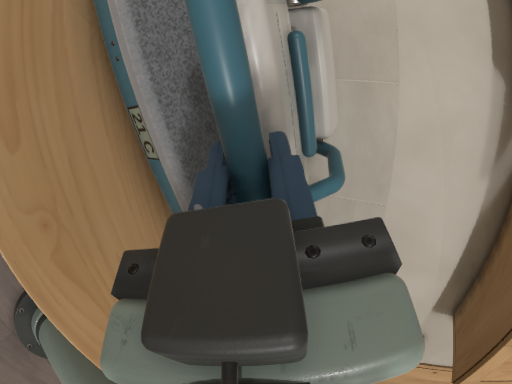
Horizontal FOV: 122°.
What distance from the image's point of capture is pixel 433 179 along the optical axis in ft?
1.507

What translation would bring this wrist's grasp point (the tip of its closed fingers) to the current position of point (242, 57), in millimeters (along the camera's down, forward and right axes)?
(-32, -65, -2)

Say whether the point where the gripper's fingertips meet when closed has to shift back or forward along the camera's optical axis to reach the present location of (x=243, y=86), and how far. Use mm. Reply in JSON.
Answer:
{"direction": "back", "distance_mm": 60}

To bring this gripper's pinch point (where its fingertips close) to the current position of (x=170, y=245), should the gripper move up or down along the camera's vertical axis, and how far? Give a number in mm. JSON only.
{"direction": "down", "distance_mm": 37}

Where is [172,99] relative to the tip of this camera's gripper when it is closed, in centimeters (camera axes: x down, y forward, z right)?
(-7.1, 6.8, -8.3)

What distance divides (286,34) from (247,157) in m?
0.192

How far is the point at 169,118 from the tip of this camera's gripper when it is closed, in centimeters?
12.2

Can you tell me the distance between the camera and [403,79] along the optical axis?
40.9 centimetres

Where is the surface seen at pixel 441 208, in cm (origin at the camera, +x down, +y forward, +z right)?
(4.1, 47.1, 46.1)

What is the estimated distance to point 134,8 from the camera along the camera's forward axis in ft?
0.507

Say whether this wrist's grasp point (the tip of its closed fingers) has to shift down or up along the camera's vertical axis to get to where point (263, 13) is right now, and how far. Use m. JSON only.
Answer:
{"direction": "up", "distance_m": 0.088}

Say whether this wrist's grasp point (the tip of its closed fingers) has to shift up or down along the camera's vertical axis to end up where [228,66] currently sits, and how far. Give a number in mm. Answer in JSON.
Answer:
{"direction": "up", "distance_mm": 27}

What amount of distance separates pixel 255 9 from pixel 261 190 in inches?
4.45

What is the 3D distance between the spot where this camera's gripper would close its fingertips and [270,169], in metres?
0.041

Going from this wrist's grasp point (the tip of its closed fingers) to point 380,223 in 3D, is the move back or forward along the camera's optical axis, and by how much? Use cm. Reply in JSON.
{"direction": "back", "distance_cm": 8.6}

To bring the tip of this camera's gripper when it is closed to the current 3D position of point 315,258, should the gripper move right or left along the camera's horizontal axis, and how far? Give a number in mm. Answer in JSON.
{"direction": "right", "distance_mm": 20}

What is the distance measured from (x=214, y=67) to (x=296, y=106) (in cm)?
19.7

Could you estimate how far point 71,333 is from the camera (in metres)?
0.214

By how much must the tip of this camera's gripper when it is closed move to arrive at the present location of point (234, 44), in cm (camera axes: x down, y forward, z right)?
(-3.6, -7.1, -0.6)

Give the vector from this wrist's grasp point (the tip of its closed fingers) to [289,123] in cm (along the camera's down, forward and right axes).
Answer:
(-3.2, 3.7, 3.1)
